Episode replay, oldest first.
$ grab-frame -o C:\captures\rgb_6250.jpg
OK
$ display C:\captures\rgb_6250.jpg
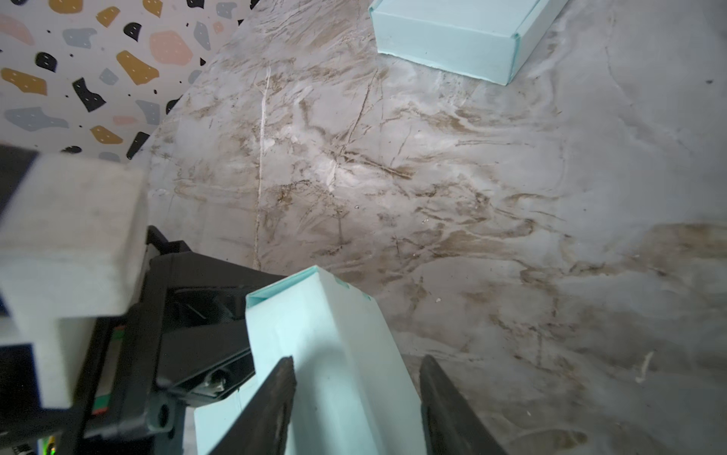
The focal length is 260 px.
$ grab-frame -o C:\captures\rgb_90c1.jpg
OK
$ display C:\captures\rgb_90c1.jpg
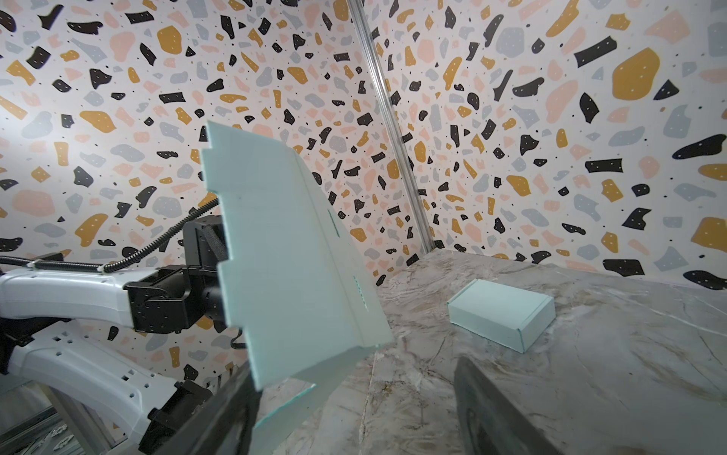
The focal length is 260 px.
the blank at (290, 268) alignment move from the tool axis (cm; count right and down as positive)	[-2, -3]
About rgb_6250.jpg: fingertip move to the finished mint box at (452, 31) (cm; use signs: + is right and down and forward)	[8, -13, 20]
